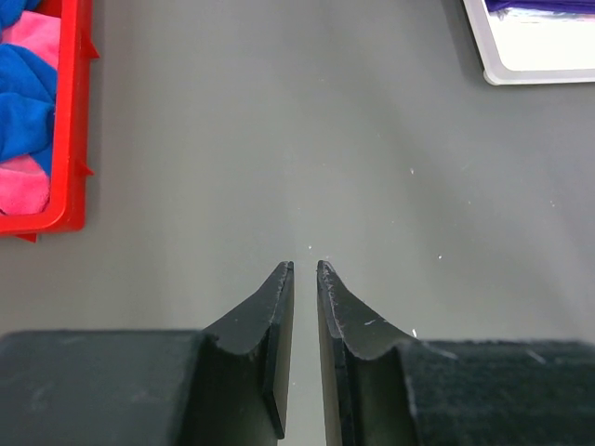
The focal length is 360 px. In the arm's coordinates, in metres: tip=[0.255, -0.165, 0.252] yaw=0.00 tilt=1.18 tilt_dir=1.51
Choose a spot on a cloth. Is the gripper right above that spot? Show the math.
Cloth: pixel (23, 181)
Where the gripper would land: (274, 311)
Offset right in the image: about -0.247 m
Offset up in the image: about 0.117 m
Image right, in the arm's axes = (cos(yaw), sin(yaw)) = (cos(0.00), sin(0.00)) = (1.000, 0.000)
Image up, in the arm's axes = (-sin(yaw), cos(yaw)) = (0.000, 1.000)
Move = offset right * image right + offset up * image up = -0.247 * (1.000, 0.000) + 0.117 * (0.000, 1.000) = (-0.247, 0.117) m
New position = tip + move = (0.255, -0.165) + (-0.247, 0.117) = (0.008, -0.048) m
Distance to move = sqrt((-0.247)^2 + 0.117^2) = 0.273 m
Lined up (within 0.02 m)? 0.273 >= 0.02, so no
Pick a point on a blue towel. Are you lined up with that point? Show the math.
Blue towel: pixel (28, 79)
Where the gripper would land: (274, 311)
Offset right in the image: about -0.249 m
Offset up in the image: about 0.215 m
Image right, in the arm's axes = (cos(yaw), sin(yaw)) = (cos(0.00), sin(0.00)) = (1.000, 0.000)
Image up, in the arm's axes = (-sin(yaw), cos(yaw)) = (0.000, 1.000)
Move = offset right * image right + offset up * image up = -0.249 * (1.000, 0.000) + 0.215 * (0.000, 1.000) = (-0.249, 0.215) m
New position = tip + move = (0.255, -0.165) + (-0.249, 0.215) = (0.006, 0.050) m
Distance to move = sqrt((-0.249)^2 + 0.215^2) = 0.329 m
Lined up (within 0.02 m)? 0.329 >= 0.02, so no
